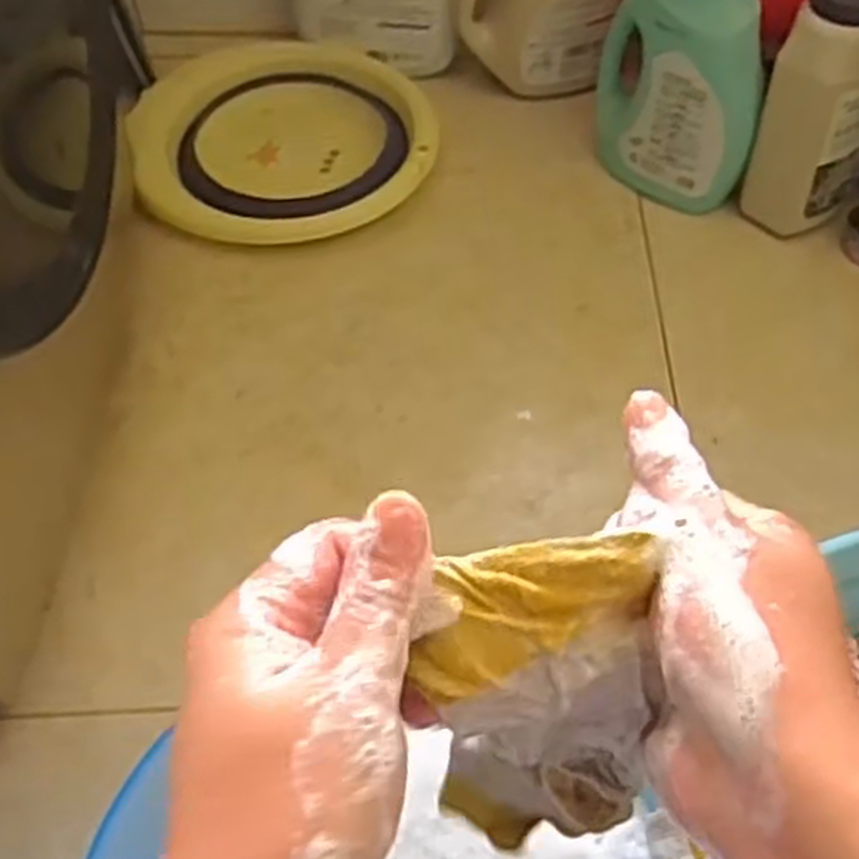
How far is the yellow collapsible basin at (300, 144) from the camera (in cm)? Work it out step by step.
Edges: (127, 138), (440, 138)
Actual span ≈ 32.7 cm
Apparent span = 440 − 127 = 313 px
Focal length ≈ 1060 px
Distance = focal length × actual span ÷ apparent span = 1060 × 32.7 ÷ 313 = 110.7 cm
